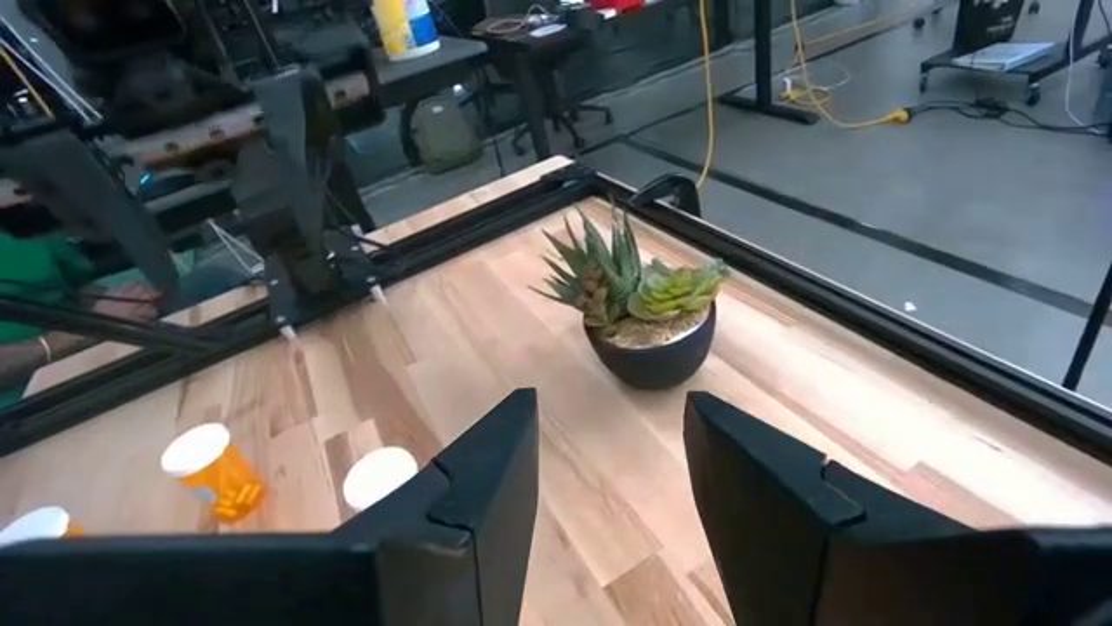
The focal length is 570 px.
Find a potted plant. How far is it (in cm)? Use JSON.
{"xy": [643, 303], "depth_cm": 41.6}
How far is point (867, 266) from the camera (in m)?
1.924
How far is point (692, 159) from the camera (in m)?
2.953
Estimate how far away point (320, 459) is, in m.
0.463
